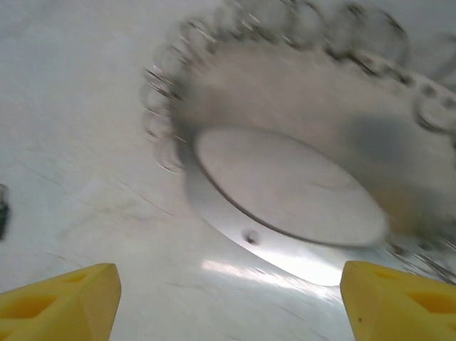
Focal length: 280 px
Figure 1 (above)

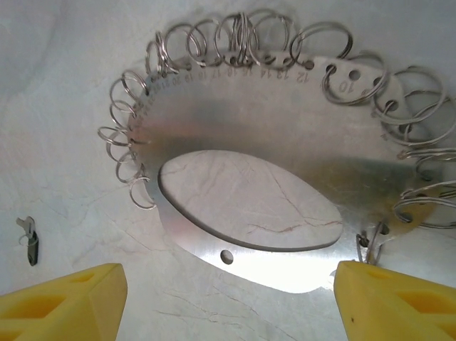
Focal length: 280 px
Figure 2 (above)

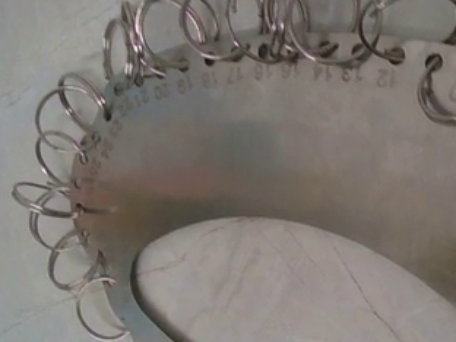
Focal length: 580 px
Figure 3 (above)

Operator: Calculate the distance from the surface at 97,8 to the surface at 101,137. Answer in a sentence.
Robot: It comes to 1.7 in.
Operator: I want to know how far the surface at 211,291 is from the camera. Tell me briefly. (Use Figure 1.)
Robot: Depth: 7.1 in.
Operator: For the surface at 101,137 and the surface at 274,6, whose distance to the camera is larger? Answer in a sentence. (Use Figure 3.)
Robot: I'd go with the surface at 101,137.
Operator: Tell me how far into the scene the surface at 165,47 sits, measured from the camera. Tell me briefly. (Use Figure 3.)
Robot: 7.4 in or so.
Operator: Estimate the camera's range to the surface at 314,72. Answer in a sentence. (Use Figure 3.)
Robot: The depth is 6.1 in.
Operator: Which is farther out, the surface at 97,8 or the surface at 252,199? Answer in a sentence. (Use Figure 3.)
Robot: The surface at 97,8 is more distant.
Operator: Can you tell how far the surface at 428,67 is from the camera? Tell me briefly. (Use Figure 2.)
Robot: Somewhere near 3.9 in.
